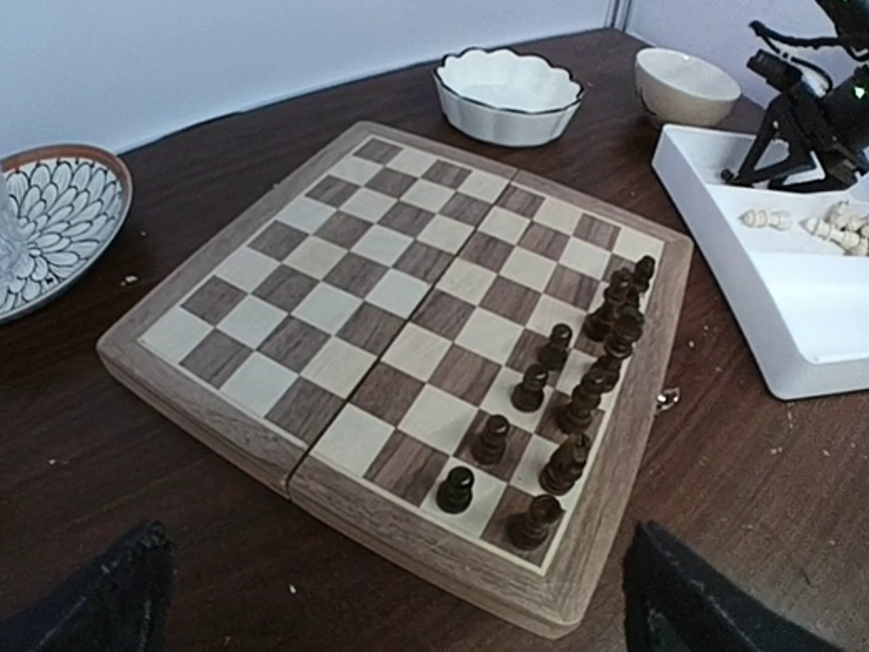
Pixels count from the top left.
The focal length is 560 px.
Pick whichever of the board at x=340, y=340 and the patterned plate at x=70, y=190 is closer to the fingertips. Use a full sentence.
From the fingertips, the nearer of the board at x=340, y=340 and the patterned plate is the board.
gripper axis vs the dark pawn at x=455, y=489: inside 0.04 m? (Y/N)
N.
what in-plane offset gets the end effector aligned with the white scalloped bowl at x=506, y=112 in the wrist cam view
Use m. Use a full sentence.
The alignment correction needed for the white scalloped bowl at x=506, y=112 in the gripper's own frame is 0.088 m to the right and 0.022 m up.
Along the approach axis only, how far from the fingertips to the dark pawn at x=455, y=489 (m)? Use a full sentence.
The dark pawn at x=455, y=489 lies ahead of the gripper tips, along the gripper axis, by 0.100 m.
How far ahead of the fingertips, along the approach axis, is the white scalloped bowl at x=506, y=112 (m)? Use a full sentence.
The remaining forward travel before the fingers are even with the white scalloped bowl at x=506, y=112 is 0.401 m.
